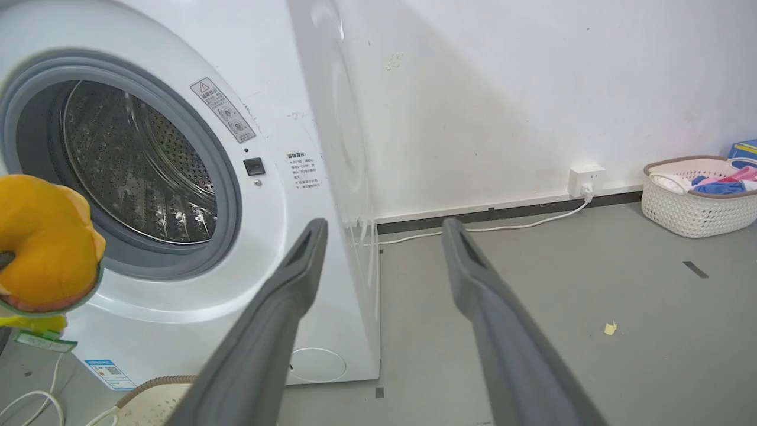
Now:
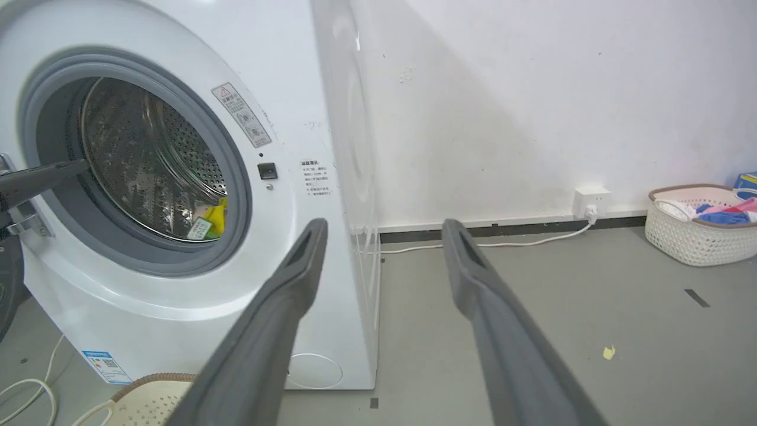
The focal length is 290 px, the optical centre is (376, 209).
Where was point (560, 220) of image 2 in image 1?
[556, 200]
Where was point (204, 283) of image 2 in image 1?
[200, 284]
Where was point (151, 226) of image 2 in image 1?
[144, 231]
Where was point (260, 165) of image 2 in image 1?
[246, 161]
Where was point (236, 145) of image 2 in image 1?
[221, 142]
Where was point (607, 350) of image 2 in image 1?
[608, 326]
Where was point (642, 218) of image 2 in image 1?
[638, 193]
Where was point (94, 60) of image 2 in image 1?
[68, 63]
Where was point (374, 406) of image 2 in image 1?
[379, 395]
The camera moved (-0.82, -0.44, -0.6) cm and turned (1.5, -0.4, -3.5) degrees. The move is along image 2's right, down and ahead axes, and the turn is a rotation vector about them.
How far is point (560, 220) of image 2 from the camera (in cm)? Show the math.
Same point in image 1: (556, 200)
Lens distortion: small
Without the rotation = (556, 200) rotated by (-1.5, 0.4, 3.5) degrees = (559, 219)
Parallax in x = 559 - 560 = -1 px, too small to triangulate
Estimated depth ≈ 94.5 cm
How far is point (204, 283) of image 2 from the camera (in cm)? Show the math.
Same point in image 1: (200, 284)
Lens distortion: small
Without the rotation = (200, 284) rotated by (-1.5, 0.4, 3.5) degrees = (197, 281)
Parallax in x = 197 - 204 = -7 px, too small to triangulate
Estimated depth ≈ 47.7 cm
